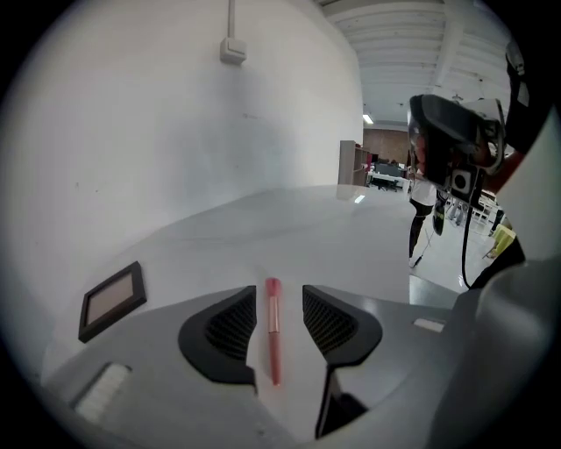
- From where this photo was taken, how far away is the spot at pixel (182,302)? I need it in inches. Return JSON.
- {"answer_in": 5.6}
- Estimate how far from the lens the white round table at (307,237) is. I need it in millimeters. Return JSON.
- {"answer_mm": 271}
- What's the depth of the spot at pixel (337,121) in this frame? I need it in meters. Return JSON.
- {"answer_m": 0.921}
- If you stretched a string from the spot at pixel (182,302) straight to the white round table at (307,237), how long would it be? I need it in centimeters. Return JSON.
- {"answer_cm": 24.5}
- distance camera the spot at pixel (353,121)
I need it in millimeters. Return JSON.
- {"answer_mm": 1184}
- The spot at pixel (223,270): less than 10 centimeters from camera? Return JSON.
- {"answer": false}
